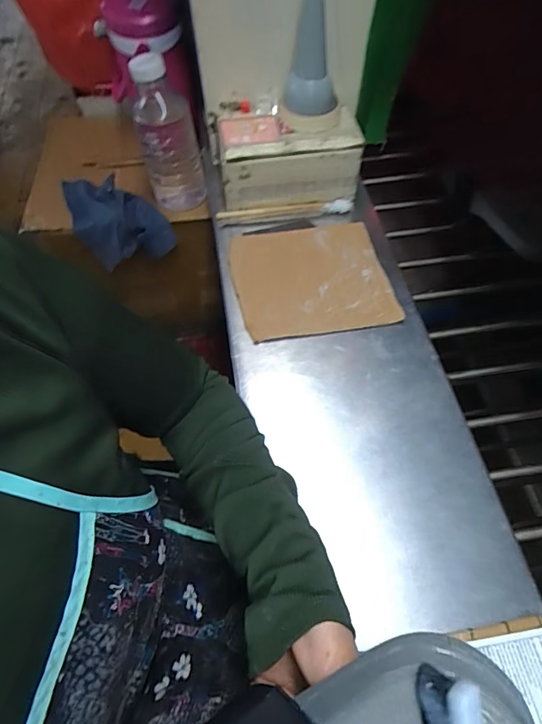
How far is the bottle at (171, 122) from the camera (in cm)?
71.6
